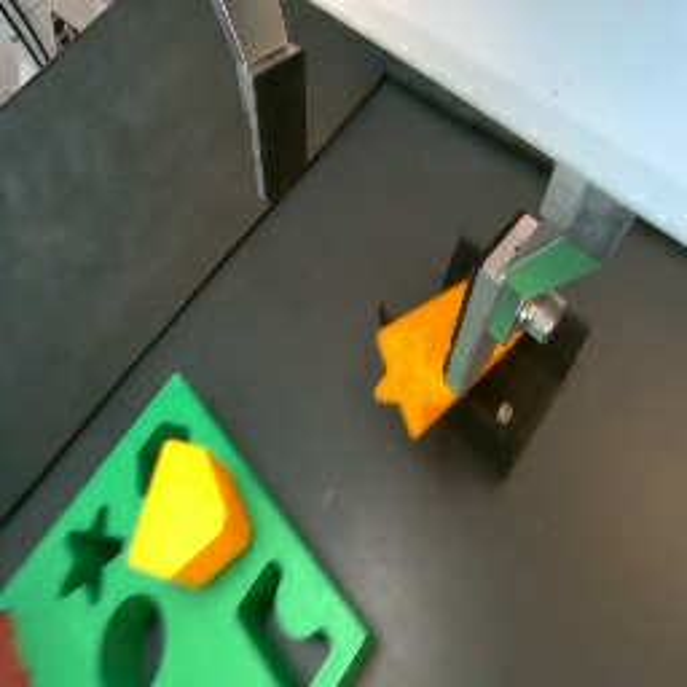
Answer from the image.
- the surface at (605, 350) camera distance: 34 centimeters.
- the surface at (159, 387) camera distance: 43 centimeters.
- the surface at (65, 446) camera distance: 43 centimeters.
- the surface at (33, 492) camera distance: 42 centimeters.
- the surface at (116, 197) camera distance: 42 centimeters.
